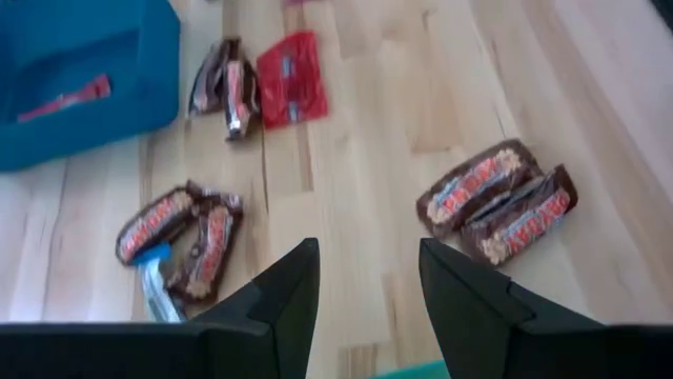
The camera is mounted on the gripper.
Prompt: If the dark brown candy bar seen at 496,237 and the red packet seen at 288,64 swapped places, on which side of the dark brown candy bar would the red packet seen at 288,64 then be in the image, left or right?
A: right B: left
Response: A: right

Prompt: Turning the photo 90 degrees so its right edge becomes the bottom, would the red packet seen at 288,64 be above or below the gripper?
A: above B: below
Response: A: above

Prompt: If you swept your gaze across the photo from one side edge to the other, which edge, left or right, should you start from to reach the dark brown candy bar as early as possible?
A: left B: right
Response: B: right

